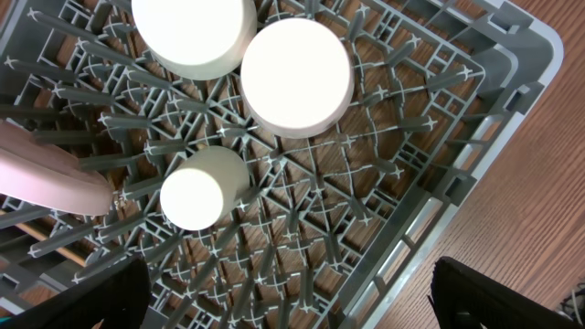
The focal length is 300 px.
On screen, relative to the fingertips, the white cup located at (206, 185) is higher.
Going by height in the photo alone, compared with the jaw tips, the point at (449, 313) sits lower.
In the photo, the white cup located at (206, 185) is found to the left of the gripper.
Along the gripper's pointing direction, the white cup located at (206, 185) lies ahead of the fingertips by 6.0 in.
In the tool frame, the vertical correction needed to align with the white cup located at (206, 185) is 2.1 in down.
